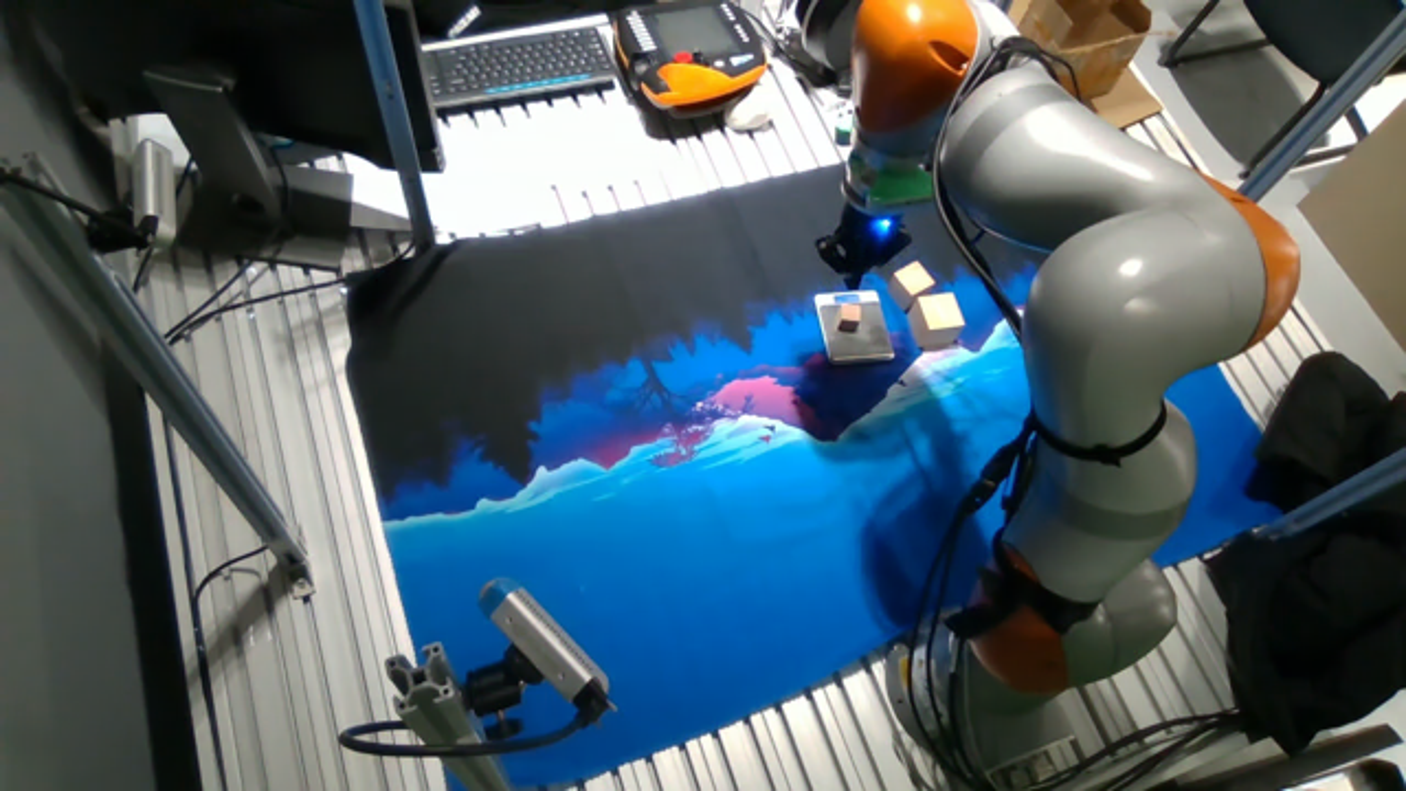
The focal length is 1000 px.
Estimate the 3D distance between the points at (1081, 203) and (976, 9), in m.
0.291
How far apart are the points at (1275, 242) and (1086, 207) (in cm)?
14.8
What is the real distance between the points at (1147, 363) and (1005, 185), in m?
0.210
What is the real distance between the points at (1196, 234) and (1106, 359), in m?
0.117
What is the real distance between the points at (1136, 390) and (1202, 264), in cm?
10.3
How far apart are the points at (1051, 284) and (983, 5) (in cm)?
41.5
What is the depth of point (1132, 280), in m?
0.729
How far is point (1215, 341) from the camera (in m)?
0.748
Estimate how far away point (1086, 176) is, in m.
0.838
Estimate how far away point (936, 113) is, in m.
1.043
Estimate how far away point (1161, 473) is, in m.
0.830
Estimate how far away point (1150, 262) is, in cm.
73.3
